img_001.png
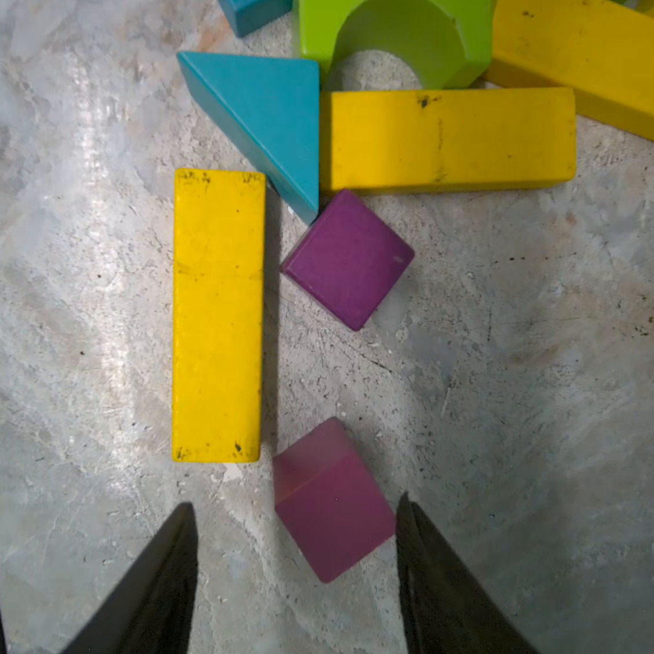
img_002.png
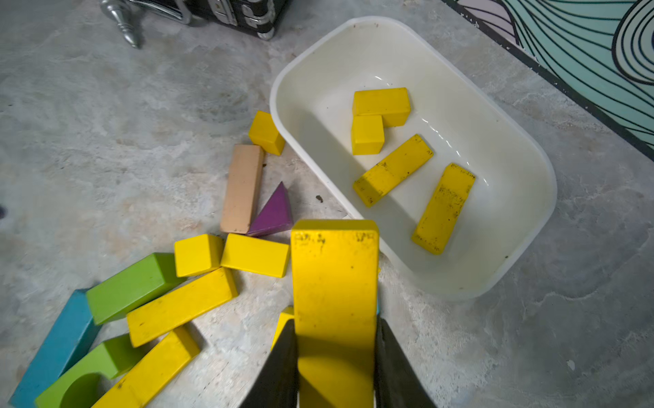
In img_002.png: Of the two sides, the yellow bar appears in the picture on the right.
